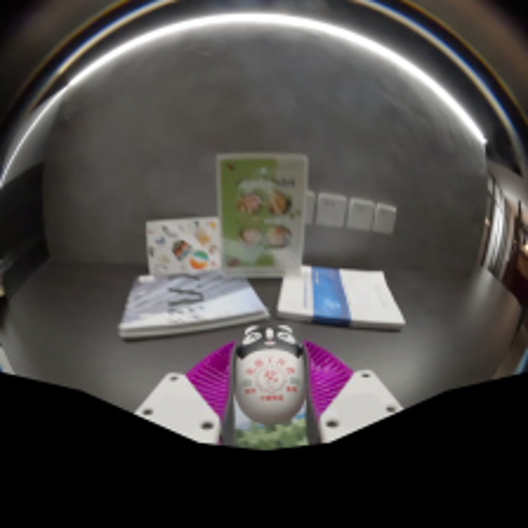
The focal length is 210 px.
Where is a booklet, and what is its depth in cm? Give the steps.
Position in the image: (260, 196)
Edge pixels: (220, 214), (302, 214)
Size in the image = 302 - 220 = 82 px
Actual size ≈ 20.2 cm
Depth = focal length * actual size / size in the image = 210 * 20.2 / 82 = 51.7 cm
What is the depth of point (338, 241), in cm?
61.3
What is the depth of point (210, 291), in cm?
46.8
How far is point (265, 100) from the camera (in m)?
0.428
